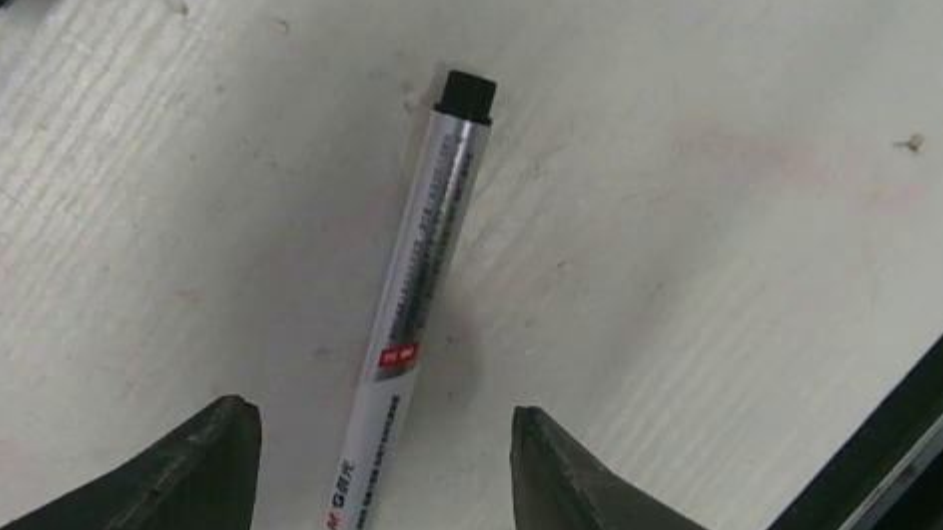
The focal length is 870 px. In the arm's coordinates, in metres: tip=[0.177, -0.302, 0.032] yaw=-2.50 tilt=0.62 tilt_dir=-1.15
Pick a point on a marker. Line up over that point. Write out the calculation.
Marker: at (408, 335)
Spot straight below the gripper: (368, 385)
Gap right in the image ≈ 0.008 m
Gap up in the image ≈ 0.010 m
Image right, in the arm's axes = (cos(yaw), sin(yaw)) = (cos(-2.50), sin(-2.50)) = (-0.801, -0.598)
Image up, in the arm's axes = (-sin(yaw), cos(yaw)) = (0.598, -0.801)
Move = gap right × image right + gap up × image up = 0.008 × (-0.801, -0.598) + 0.010 × (0.598, -0.801) = (0.000, -0.013) m
New position = tip + move = (0.177, -0.302) + (0.000, -0.013) = (0.177, -0.315) m
Length of the move = √(0.000² + (-0.013)²) = 0.013 m
Lined up already (within 0.02 m)? 0.013 < 0.02, so yes
